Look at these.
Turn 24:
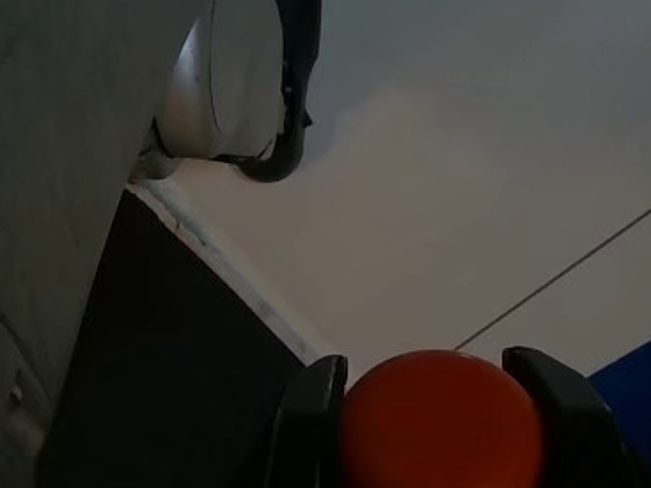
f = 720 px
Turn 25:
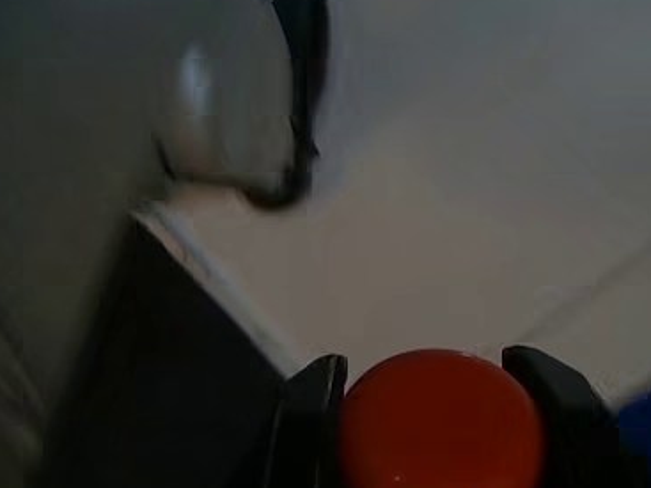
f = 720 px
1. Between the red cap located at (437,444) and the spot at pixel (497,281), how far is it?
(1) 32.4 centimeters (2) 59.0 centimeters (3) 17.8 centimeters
(2) 59.0 centimeters
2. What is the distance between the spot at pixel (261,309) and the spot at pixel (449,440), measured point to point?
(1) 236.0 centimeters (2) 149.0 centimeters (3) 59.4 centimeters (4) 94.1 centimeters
(3) 59.4 centimeters
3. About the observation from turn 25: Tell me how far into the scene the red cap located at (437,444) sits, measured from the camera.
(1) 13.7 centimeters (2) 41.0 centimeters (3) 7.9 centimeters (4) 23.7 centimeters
(3) 7.9 centimeters
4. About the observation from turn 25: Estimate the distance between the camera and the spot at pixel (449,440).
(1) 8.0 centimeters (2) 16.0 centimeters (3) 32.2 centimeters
(1) 8.0 centimeters
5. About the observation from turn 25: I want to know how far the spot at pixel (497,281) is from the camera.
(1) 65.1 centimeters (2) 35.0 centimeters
(1) 65.1 centimeters
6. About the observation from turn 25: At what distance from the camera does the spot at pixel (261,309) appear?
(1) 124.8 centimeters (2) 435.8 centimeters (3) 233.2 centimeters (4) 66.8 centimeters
(4) 66.8 centimeters
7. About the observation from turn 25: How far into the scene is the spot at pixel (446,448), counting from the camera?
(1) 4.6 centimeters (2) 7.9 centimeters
(2) 7.9 centimeters
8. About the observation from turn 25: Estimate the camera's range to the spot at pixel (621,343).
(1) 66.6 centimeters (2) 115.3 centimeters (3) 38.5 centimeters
(1) 66.6 centimeters
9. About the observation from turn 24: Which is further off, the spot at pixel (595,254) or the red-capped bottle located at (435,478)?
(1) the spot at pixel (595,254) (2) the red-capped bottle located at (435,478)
(1) the spot at pixel (595,254)
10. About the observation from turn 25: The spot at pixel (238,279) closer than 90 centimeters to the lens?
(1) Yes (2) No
(1) Yes
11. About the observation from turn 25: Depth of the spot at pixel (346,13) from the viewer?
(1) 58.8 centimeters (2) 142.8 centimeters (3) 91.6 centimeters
(1) 58.8 centimeters
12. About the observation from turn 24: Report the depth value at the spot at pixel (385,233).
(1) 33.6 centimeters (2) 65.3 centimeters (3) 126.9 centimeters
(2) 65.3 centimeters
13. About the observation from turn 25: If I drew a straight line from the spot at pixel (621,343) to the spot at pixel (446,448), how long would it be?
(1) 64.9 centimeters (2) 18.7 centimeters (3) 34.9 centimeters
(1) 64.9 centimeters
